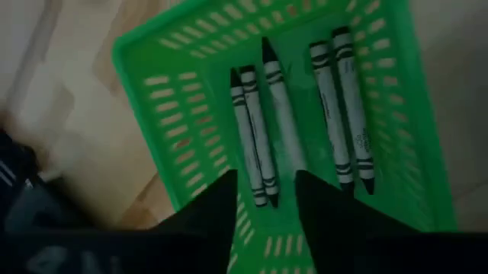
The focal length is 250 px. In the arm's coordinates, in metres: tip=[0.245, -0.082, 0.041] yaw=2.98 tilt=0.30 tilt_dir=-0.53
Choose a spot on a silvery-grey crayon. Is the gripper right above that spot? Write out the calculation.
Silvery-grey crayon: at (246, 136)
Spot straight below the gripper: (283, 153)
Gap right in the picture ≈ -0.022 m
Gap up in the picture ≈ 0.010 m
Picture right, in the arm's axes = (cos(yaw), sin(yaw)) = (cos(2.98), sin(2.98)) = (-0.987, 0.161)
Picture up, in the arm's axes = (-sin(yaw), cos(yaw)) = (-0.161, -0.987)
Move = gap right · picture right + gap up · picture up = -0.022 · (-0.987, 0.161) + 0.010 · (-0.161, -0.987) = (0.020, -0.013) m
Goal = tip + move = (0.245, -0.082) + (0.020, -0.013) = (0.265, -0.095) m
Length of the move = √(0.020² + (-0.013)²) = 0.024 m
Lined up (within 0.02 m)? 0.024 ≥ 0.02, so no
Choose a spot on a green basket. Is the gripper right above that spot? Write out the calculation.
Green basket: at (177, 55)
Spot straight below the gripper: (283, 153)
Gap right in the picture ≈ -0.056 m
Gap up in the picture ≈ 0.057 m
Picture right, in the arm's axes = (cos(yaw), sin(yaw)) = (cos(2.98), sin(2.98)) = (-0.987, 0.161)
Picture up, in the arm's axes = (-sin(yaw), cos(yaw)) = (-0.161, -0.987)
Move = gap right · picture right + gap up · picture up = -0.056 · (-0.987, 0.161) + 0.057 · (-0.161, -0.987) = (0.046, -0.065) m
Goal = tip + move = (0.245, -0.082) + (0.046, -0.065) = (0.291, -0.147) m
Length of the move = √(0.046² + (-0.065)²) = 0.080 m
Lined up (within 0.02 m)? 0.080 ≥ 0.02, so no
